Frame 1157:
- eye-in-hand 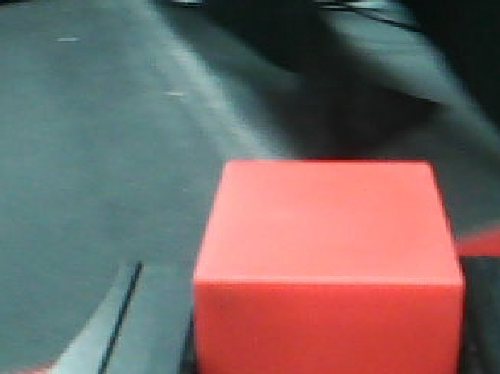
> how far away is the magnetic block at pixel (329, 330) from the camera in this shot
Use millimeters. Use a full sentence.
The magnetic block at pixel (329, 330) appears at a camera distance of 95 millimeters.
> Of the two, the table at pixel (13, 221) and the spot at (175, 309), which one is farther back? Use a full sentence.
Between the table at pixel (13, 221) and the spot at (175, 309), the object deeper in the scene is the table at pixel (13, 221).
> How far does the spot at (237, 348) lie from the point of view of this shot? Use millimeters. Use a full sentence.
From the viewpoint of this photo, the spot at (237, 348) is 98 millimeters away.
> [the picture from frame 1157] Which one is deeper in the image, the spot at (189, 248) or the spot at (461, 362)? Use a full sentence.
Looking at the spot at (461, 362) and the spot at (189, 248), the one further back is the spot at (189, 248).
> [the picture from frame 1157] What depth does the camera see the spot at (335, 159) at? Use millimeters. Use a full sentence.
Seen from the camera, the spot at (335, 159) lies at a depth of 635 millimeters.
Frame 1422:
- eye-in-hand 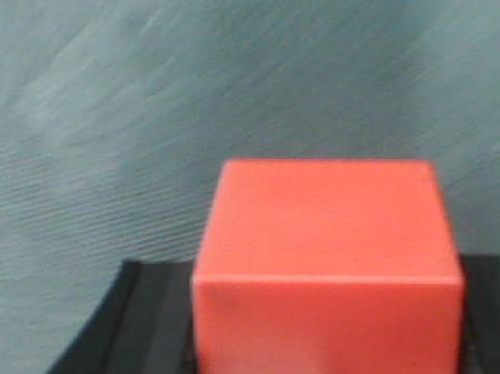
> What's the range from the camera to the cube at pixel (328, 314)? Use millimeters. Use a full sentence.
The distance between the lens and the cube at pixel (328, 314) is 98 millimeters.
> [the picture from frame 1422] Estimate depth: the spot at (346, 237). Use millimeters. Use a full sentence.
The spot at (346, 237) sits 105 millimeters from the camera.
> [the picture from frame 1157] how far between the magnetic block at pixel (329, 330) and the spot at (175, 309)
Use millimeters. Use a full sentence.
The distance of the magnetic block at pixel (329, 330) from the spot at (175, 309) is about 23 millimeters.
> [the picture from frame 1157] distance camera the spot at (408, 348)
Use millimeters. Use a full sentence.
From the look of it, the spot at (408, 348) is 96 millimeters from the camera.
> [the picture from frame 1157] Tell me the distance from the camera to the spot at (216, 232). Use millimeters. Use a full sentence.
The camera is separated from the spot at (216, 232) by 104 millimeters.
